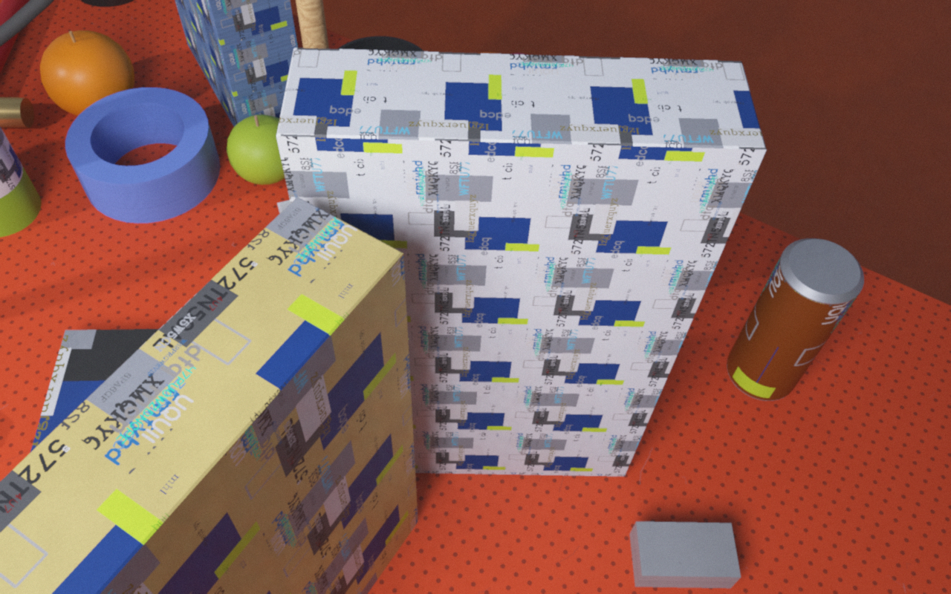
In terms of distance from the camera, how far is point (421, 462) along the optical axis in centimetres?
57.6

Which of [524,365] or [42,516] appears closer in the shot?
[42,516]

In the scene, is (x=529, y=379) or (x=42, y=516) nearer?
(x=42, y=516)

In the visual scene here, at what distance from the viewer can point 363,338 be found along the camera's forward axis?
1.115ft

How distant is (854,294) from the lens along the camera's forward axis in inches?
20.91

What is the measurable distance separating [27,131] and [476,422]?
52.9 centimetres

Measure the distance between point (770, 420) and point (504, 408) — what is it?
0.758ft

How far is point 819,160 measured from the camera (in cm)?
200.7

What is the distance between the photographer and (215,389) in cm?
29.5

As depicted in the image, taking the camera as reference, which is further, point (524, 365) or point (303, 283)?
point (524, 365)

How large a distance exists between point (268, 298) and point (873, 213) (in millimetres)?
1882

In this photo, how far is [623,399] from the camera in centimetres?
50.3

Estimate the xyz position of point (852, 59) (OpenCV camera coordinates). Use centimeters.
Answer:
(99.5, -62.7, 223.3)

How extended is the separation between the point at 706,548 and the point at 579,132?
325 mm

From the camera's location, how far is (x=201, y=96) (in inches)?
31.78

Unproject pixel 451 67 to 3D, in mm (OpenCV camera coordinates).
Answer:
(-10, -97, 358)

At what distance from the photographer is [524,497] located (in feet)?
1.91
